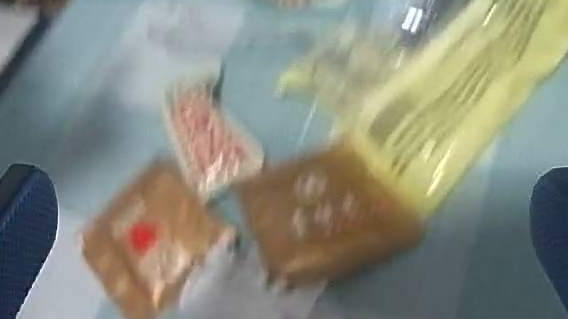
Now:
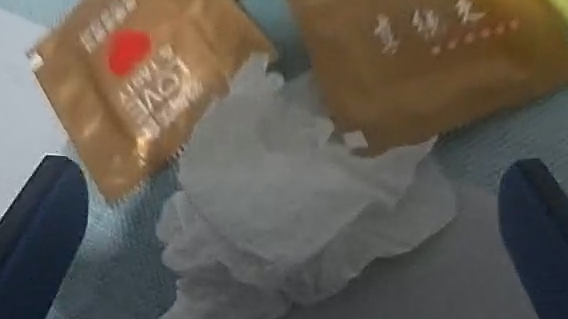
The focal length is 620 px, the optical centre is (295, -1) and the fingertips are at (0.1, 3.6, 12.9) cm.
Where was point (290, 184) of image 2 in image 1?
[242, 311]
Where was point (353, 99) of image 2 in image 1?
[280, 259]
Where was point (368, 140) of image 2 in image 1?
[287, 283]
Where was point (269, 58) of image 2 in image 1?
[229, 239]
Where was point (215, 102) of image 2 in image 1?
[197, 268]
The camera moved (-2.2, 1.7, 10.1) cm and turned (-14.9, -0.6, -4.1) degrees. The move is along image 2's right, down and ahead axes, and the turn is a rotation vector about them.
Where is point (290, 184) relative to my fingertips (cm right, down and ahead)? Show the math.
Match in image 1: (242, 311)
Lens distortion: too large to triangulate
Depth ≈ 11.8 cm
Right of the camera = (x - centre x) × depth / focal length = (290 - 295) × 11.8 / 620 = -0.1 cm
Down from the camera = (y - centre y) × depth / focal length = (184 - (-1)) × 11.8 / 620 = 3.5 cm
From the fingertips = (right, down, depth) - fingertips = (-0.1, 3.5, 11.8) - (0.1, 3.6, 12.9) = (-0.2, -0.1, -1.1) cm
Between the fingers? yes
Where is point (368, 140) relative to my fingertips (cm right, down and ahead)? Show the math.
Match in image 1: (287, 283)
Lens distortion: large, but it mostly cancels out here
Corrected for the turn = (287, 283) rotated by (14.9, 0.6, 4.1) degrees = (281, 104)
Parallax in x = 281 - 368 = -87 px
Pixels from centre = 281 - 295 = -14 px
Depth = (focal length × move right - pixels from centre × move ahead) / parallax = (620 × (-2.2) - (-14) × 10.1) / (-87) = (-1364 - (-141.4)) / (-87) = -1222.6 / (-87) = 14.1 cm
Right of the camera = (x - centre x) × depth / focal length = (368 - 295) × 14.1 / 620 = 1.7 cm
Down from the camera = (y - centre y) × depth / focal length = (140 - (-1)) × 14.1 / 620 = 3.2 cm
From the fingertips = (right, down, depth) - fingertips = (1.7, 3.2, 14.1) - (0.1, 3.6, 12.9) = (1.6, -0.4, 1.2) cm
Between the fingers? maybe
